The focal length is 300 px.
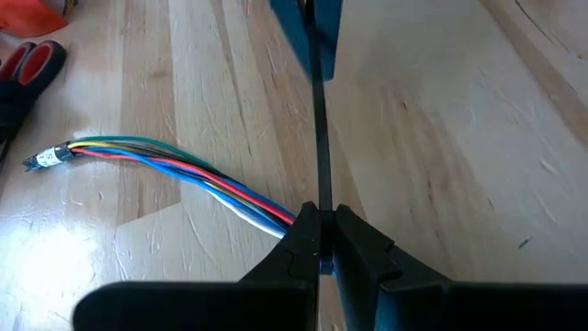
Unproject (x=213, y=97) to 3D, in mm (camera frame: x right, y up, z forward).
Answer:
(-49, 41, 175)

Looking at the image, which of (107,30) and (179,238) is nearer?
(179,238)

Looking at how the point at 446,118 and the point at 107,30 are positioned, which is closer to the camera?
the point at 446,118

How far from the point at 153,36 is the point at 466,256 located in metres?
0.240

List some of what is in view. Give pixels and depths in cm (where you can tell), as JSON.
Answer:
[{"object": "ziptie strap", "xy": [322, 188]}, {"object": "small connector", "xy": [46, 158], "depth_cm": 20.0}, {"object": "cables", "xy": [175, 161]}]

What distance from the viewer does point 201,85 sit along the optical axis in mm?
182

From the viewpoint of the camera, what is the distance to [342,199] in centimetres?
12.6

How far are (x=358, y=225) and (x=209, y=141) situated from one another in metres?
0.107

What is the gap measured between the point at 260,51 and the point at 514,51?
0.125m

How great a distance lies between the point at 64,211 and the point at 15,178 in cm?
7.2

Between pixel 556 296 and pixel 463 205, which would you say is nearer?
pixel 556 296

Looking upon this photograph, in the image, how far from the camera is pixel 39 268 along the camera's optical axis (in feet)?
0.573

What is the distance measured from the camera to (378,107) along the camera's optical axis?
136mm

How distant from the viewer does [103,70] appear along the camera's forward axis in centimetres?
22.7

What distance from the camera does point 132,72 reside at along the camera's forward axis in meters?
0.213

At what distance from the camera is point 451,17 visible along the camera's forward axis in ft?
0.457

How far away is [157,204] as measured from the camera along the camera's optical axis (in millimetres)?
161

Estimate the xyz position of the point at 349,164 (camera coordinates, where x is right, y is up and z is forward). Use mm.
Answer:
(23, 2, 131)
